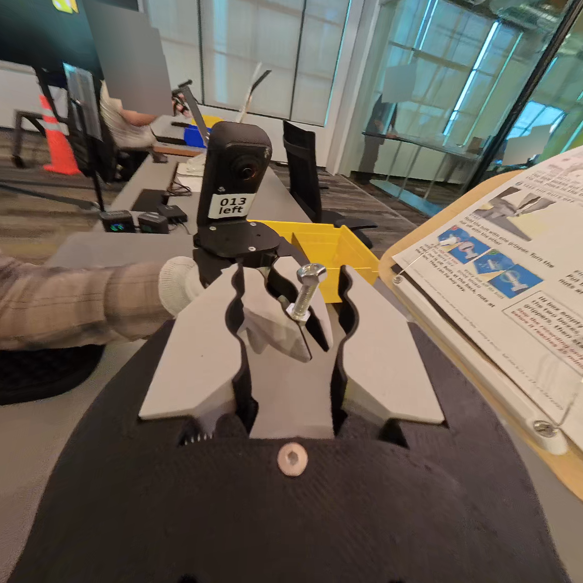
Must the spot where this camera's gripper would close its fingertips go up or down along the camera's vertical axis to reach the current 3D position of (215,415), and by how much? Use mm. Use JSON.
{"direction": "down", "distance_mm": 48}

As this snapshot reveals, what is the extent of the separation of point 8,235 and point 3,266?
2235 millimetres

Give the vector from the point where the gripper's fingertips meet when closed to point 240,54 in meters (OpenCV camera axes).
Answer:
(-0.823, -3.771, 3.755)

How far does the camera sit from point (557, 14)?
3.34 meters

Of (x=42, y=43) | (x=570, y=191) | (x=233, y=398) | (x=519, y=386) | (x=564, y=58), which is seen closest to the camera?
(x=233, y=398)

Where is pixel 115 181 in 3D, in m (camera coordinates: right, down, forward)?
(-1.428, -0.893, 1.985)

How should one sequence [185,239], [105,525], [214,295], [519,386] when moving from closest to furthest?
[105,525] < [214,295] < [519,386] < [185,239]

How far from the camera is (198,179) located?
1276mm

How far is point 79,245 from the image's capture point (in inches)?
22.30

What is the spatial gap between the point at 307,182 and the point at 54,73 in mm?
3274

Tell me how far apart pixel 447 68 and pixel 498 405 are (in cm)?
639.1

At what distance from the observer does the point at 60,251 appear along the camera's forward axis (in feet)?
1.77

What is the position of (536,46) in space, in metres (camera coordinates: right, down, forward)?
(3.963, -3.963, 3.953)

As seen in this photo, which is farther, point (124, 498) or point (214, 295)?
point (214, 295)

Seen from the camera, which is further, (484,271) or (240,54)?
(240,54)

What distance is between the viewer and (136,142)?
6.139 feet

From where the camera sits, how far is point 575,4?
1053mm

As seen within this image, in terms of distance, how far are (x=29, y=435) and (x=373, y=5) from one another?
582.7cm

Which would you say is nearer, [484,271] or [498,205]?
[484,271]

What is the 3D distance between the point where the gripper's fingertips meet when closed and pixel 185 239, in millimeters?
609

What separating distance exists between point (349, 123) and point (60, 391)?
5.58 metres

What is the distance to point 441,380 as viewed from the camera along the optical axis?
7.1cm

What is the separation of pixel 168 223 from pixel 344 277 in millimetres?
785

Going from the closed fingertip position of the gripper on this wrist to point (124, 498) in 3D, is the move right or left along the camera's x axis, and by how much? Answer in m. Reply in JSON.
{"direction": "left", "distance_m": 0.030}

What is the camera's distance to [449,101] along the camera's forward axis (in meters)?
4.67

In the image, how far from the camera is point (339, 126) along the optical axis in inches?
185.10

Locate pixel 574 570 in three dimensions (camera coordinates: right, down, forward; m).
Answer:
(0.302, 0.297, 0.261)
